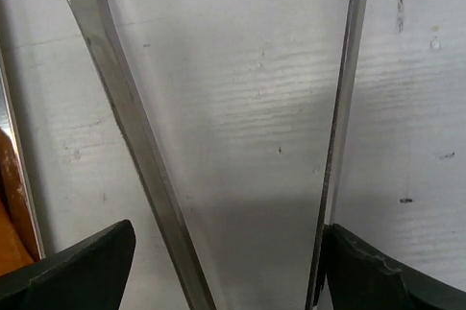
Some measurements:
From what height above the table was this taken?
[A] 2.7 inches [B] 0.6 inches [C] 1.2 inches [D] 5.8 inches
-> [D] 5.8 inches
